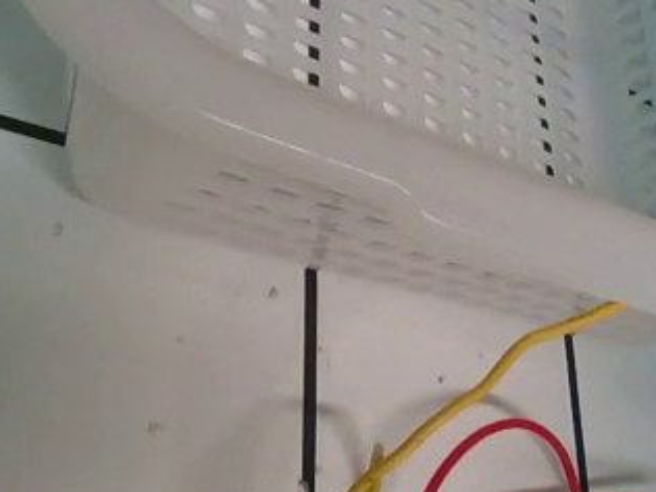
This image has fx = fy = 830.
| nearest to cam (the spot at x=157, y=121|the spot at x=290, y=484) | the spot at x=157, y=121 |
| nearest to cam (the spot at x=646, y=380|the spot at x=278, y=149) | the spot at x=278, y=149 |
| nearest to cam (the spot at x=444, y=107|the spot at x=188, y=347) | the spot at x=188, y=347 |
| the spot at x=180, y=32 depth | 0.102 m |
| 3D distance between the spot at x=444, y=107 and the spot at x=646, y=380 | 0.119 m |
